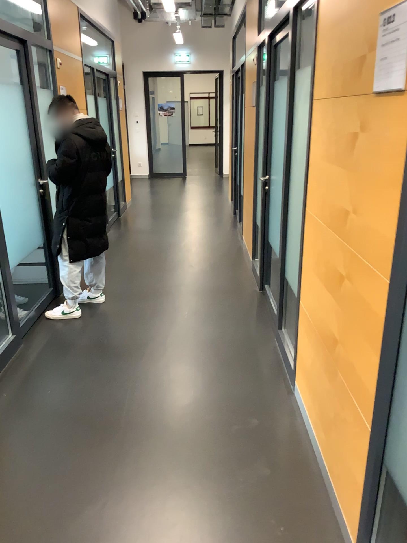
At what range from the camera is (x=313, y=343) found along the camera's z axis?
211cm

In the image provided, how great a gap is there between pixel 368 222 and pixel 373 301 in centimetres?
24

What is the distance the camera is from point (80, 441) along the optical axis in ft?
7.29

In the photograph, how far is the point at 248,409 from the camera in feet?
8.03

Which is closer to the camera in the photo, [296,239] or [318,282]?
[318,282]

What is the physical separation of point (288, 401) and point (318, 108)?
1533mm

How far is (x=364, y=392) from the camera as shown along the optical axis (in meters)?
1.43

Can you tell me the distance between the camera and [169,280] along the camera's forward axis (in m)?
4.36

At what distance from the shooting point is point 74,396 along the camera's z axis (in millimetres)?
2574

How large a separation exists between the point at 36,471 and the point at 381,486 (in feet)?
4.84

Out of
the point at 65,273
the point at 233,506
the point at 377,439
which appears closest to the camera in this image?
the point at 377,439

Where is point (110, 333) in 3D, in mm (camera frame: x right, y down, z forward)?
(-685, 500, 3336)

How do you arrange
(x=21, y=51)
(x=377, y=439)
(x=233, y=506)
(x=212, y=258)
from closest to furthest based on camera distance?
(x=377, y=439) < (x=233, y=506) < (x=21, y=51) < (x=212, y=258)

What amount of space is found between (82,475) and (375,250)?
1.59 meters

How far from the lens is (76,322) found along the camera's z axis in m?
3.52

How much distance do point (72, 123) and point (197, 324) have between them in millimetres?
1790

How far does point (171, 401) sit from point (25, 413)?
2.60 feet

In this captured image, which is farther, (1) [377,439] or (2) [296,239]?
(2) [296,239]

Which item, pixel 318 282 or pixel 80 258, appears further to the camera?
pixel 80 258

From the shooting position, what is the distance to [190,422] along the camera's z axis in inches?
92.9

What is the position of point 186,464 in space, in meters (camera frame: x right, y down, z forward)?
(-0.07, 0.91, 2.06)

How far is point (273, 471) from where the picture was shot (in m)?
2.01

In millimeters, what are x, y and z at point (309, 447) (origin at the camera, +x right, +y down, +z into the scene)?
(508, 865, 2141)
